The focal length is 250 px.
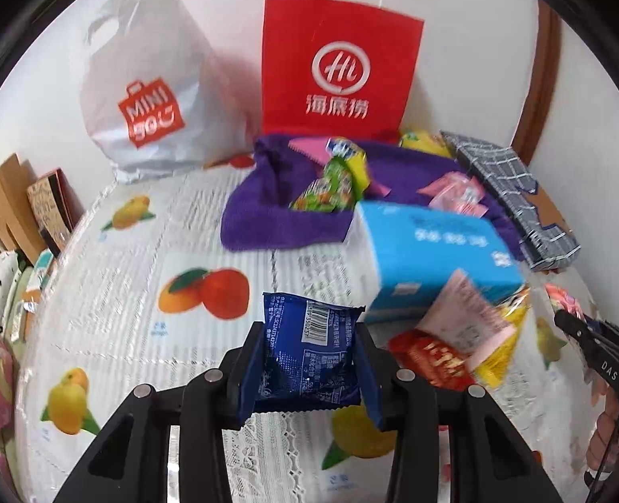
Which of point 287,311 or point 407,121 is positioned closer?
point 287,311

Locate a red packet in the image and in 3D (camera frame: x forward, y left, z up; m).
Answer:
(433, 361), at (0.142, -0.085, -0.074)

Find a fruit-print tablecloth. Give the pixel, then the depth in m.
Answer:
(125,269), 0.198 m

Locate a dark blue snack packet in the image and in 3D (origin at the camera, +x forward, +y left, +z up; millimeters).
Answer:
(309, 349), at (99, 0, -42)

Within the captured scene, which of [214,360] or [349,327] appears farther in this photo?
[214,360]

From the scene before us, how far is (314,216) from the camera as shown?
0.216 meters

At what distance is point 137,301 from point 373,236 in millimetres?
204

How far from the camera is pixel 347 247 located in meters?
0.229

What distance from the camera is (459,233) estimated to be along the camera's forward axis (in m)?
0.180

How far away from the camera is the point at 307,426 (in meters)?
0.127

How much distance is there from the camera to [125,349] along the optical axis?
0.474 feet

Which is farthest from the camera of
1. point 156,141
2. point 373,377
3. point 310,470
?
point 156,141

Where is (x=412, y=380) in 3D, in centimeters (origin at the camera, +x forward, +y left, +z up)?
(6.9, -3.5, -4.2)

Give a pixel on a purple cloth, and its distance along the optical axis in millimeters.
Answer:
(265, 217), 213 millimeters

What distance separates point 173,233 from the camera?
23.5 centimetres

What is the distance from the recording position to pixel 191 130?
28.0cm

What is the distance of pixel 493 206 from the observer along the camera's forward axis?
0.276 m

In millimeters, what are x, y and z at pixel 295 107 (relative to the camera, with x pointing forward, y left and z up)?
(327, 21, 218)

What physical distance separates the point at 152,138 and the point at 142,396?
0.341 metres

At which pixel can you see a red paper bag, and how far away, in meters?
[337, 69], 0.282 meters

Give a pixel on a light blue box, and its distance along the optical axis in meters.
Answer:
(433,245), 0.167 meters

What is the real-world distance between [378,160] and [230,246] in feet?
0.920

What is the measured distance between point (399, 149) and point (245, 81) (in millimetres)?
303
